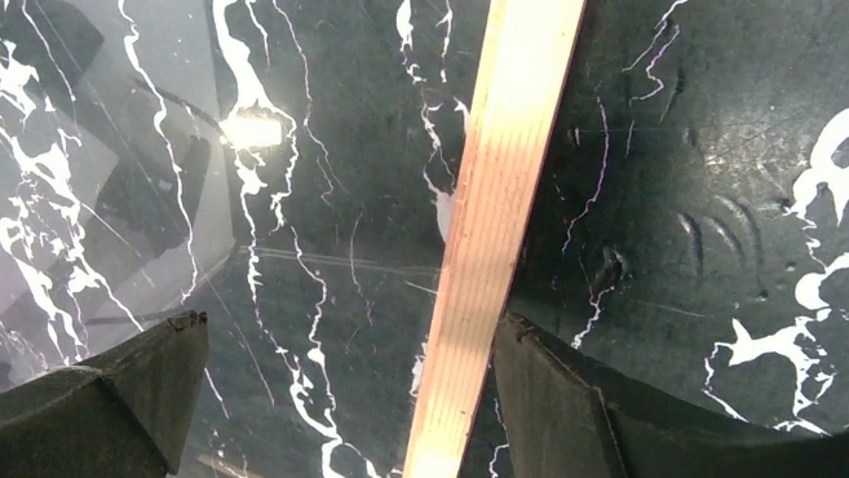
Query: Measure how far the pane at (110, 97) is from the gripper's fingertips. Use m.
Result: I estimate 0.113 m.
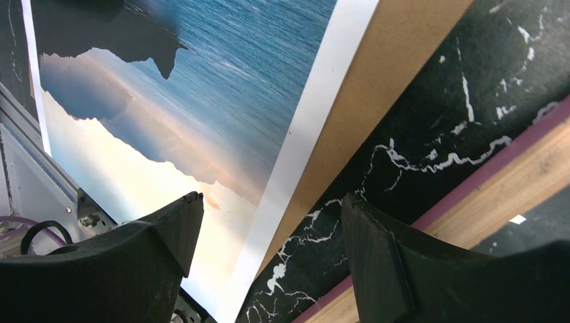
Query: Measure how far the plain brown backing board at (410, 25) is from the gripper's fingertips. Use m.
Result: I estimate 0.098 m.
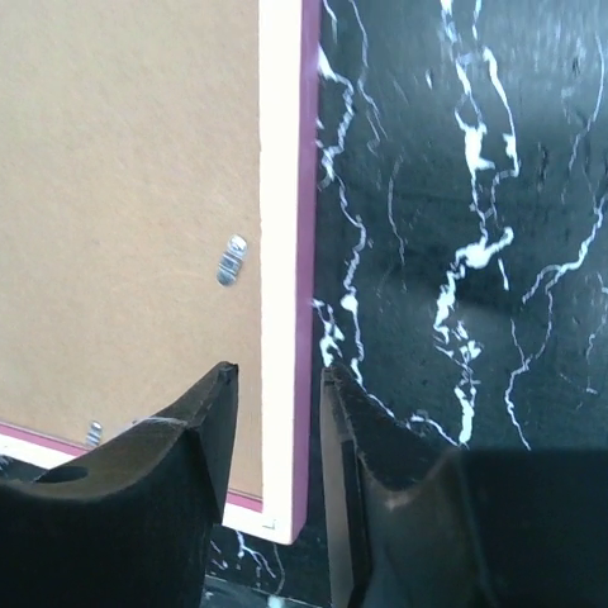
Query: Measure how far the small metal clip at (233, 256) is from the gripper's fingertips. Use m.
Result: I estimate 0.109 m.
